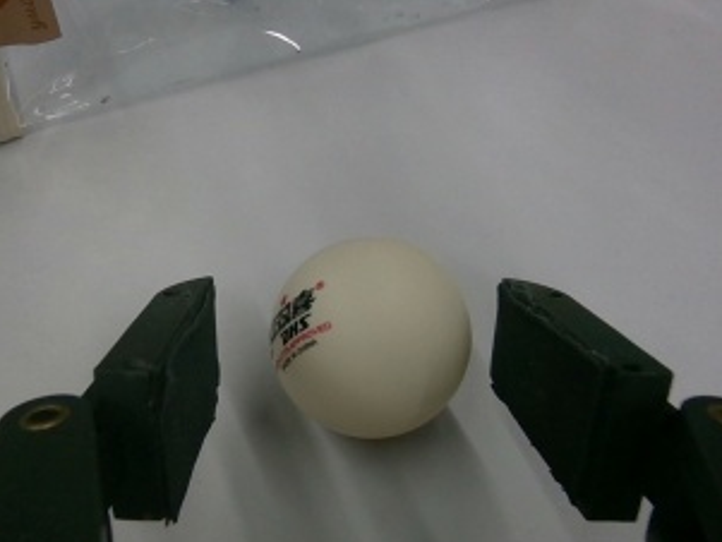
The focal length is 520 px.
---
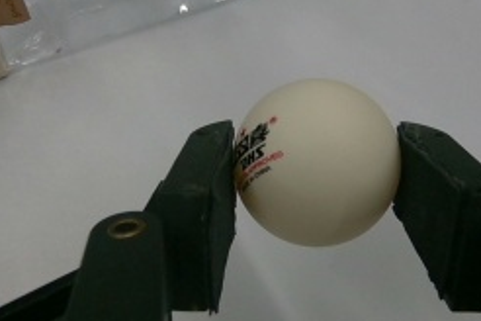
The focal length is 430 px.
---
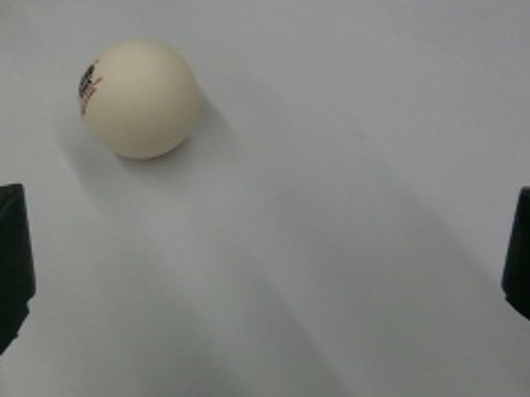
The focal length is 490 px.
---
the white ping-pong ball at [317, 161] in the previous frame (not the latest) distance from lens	7.1 cm
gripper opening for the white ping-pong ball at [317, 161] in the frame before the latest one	3.1 cm
